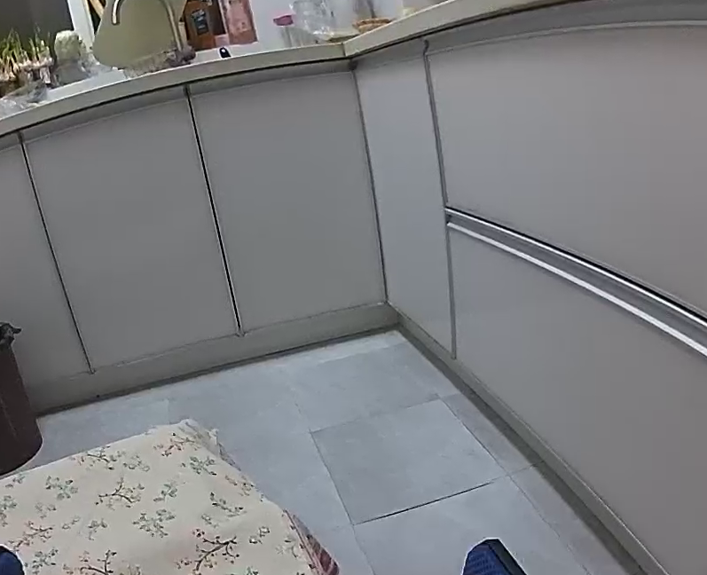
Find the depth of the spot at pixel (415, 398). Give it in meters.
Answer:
Around 1.191 m.
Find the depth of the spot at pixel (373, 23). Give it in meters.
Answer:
Around 1.252 m.
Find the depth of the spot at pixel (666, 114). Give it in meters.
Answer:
Around 0.487 m.
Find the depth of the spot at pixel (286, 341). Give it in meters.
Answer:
Around 1.450 m.
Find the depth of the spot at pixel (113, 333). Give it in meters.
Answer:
Around 1.285 m.
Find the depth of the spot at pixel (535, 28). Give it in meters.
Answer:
Around 0.647 m.
